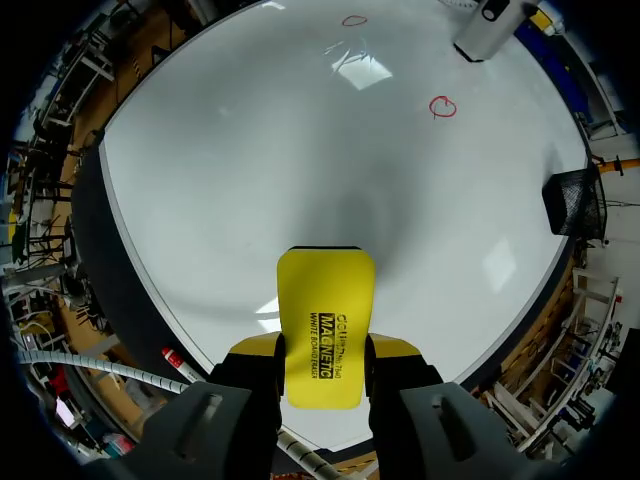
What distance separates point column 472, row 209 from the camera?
162 millimetres.

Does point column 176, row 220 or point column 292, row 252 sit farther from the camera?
Point column 176, row 220.

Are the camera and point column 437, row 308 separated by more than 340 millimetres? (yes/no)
No.

